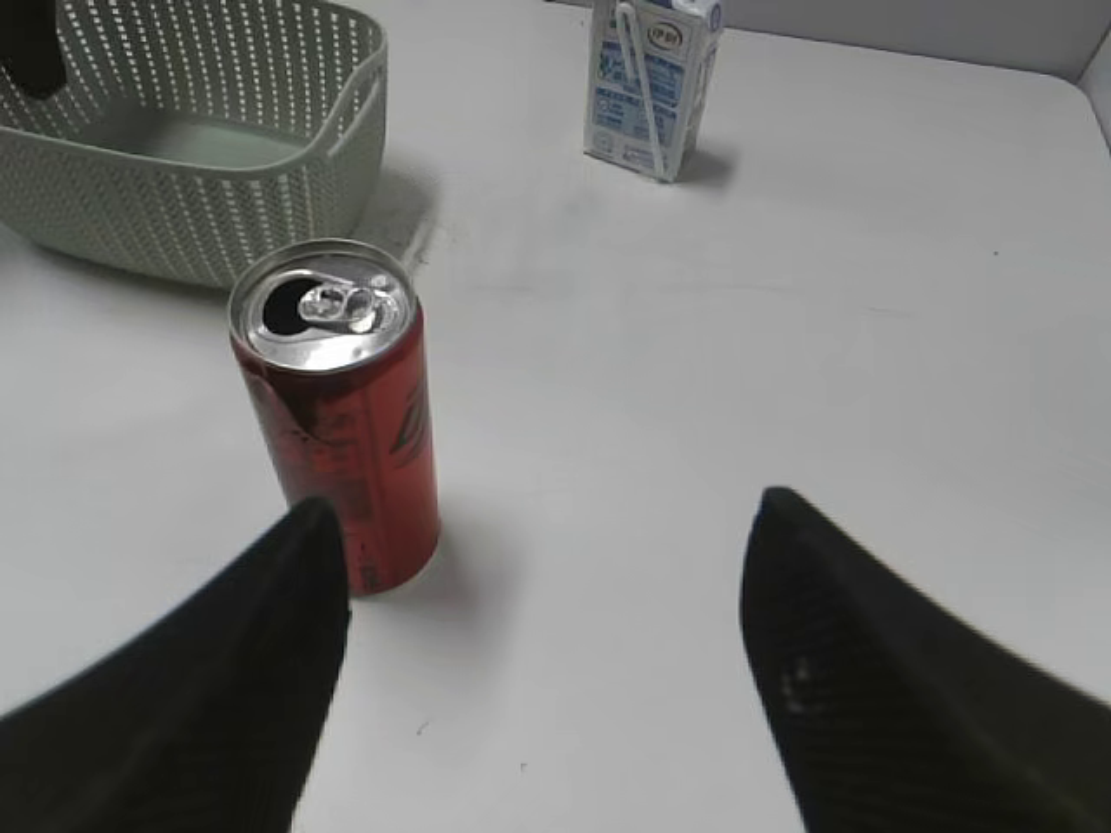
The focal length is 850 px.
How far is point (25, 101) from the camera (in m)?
0.46
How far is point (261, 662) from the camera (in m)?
0.09
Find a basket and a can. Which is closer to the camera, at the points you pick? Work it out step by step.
Basket: pixel (214, 134), depth ≈ 51.6 cm
Can: pixel (325, 316), depth ≈ 24.3 cm
Comparison: 24.3 < 51.6
Closer to the camera: can
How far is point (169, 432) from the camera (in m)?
0.38
